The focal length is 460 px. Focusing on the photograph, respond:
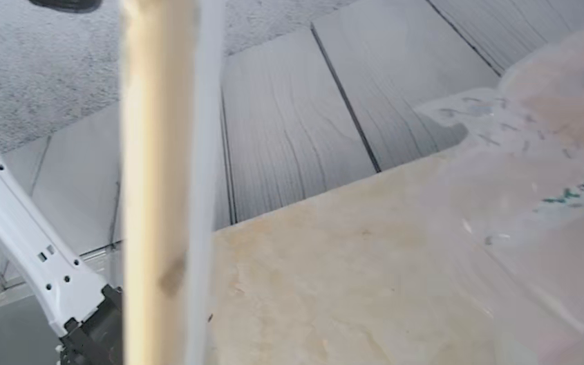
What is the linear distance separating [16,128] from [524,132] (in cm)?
57.5

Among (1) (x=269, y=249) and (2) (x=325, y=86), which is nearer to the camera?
(1) (x=269, y=249)

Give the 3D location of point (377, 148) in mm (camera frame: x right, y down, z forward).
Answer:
(117, -42, 785)

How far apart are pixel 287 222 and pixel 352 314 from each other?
0.180m

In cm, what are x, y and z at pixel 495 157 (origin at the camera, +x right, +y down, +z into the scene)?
(11.1, -1.0, 32.1)

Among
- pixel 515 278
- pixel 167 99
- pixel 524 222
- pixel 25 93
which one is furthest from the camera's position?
pixel 25 93

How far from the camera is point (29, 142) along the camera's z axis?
0.603m

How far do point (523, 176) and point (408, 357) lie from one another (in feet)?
0.810

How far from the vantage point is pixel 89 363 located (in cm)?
37.9

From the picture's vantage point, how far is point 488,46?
76.1cm

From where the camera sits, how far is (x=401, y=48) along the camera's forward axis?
72.2cm

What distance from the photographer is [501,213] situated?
12.29 inches

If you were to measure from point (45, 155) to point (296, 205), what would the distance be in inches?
14.67

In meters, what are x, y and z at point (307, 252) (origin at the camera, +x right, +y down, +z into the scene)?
(0.016, 0.087, 0.629)

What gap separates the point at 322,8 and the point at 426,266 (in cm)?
32.4

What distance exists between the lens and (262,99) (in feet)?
2.268

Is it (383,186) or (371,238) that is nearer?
(371,238)

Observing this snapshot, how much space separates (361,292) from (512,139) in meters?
0.284

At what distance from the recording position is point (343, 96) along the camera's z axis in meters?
0.728

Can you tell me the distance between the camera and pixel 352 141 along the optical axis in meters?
0.765

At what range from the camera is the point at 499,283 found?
0.322 metres

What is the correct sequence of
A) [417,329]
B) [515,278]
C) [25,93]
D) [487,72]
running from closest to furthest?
[515,278], [417,329], [25,93], [487,72]

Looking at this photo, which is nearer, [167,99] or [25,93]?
[167,99]
